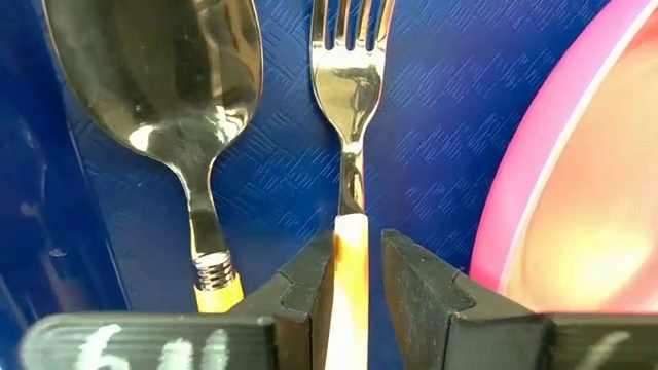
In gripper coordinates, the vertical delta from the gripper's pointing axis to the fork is 6 cm up.
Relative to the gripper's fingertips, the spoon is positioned 5 cm to the left, 6 cm up and 1 cm back.
